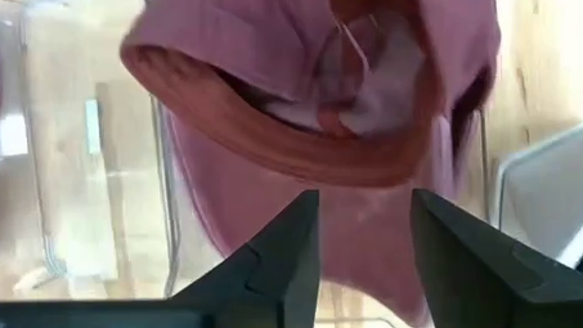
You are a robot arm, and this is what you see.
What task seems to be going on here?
Handling a piece of clothing
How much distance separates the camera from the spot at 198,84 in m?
~0.225m
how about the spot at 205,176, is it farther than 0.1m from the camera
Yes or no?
yes
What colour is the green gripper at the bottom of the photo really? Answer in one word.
Black
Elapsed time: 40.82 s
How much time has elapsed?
The elapsed time is 40.82 s.
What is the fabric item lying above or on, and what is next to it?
The fabric is above a light wooden surface, with clear plastic containers next to it.
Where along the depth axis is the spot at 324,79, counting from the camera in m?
~0.239m
